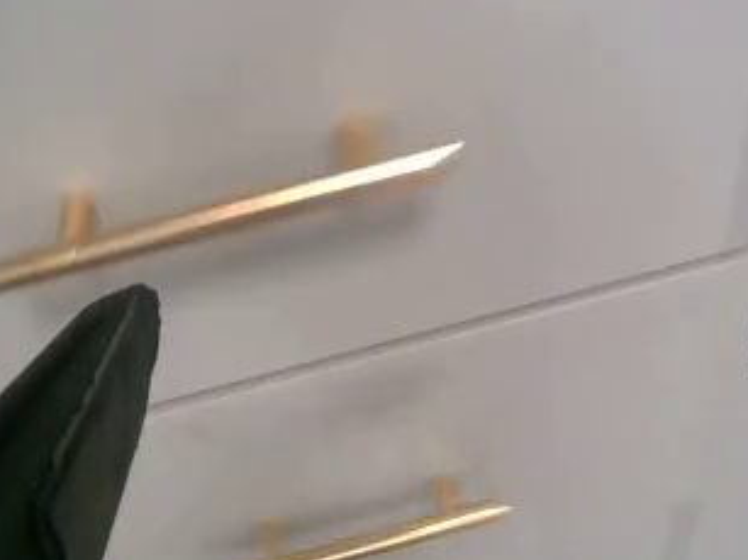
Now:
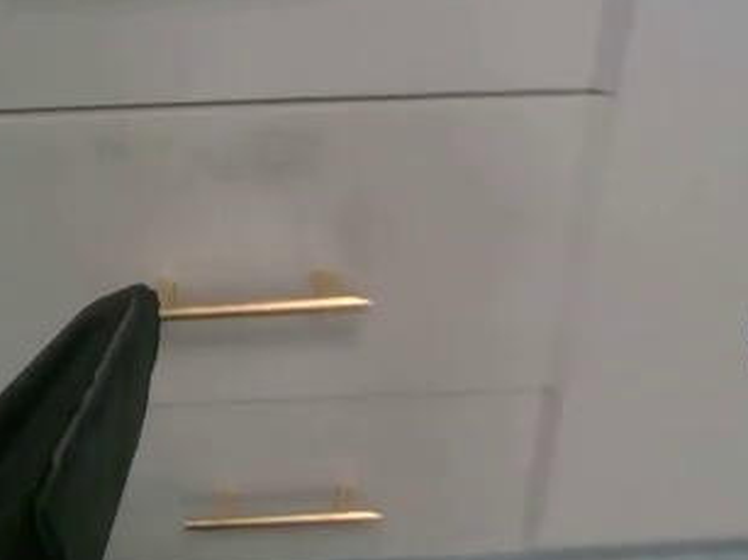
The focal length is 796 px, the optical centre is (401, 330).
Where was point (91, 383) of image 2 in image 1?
on the gripper
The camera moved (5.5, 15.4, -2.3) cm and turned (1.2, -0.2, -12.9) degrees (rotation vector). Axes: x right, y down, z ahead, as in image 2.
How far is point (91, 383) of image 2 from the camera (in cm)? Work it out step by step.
Same point in image 1: it moves with the camera, so can't triangulate
Depth ≈ 10.2 cm
